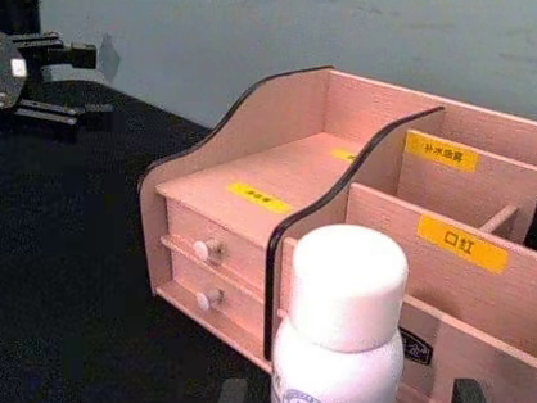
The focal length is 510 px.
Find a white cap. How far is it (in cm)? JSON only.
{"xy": [348, 290], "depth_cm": 14.0}
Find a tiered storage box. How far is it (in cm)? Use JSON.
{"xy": [215, 171], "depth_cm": 34.7}
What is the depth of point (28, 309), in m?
0.34
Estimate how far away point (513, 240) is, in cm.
30.5
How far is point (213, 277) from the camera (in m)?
0.32
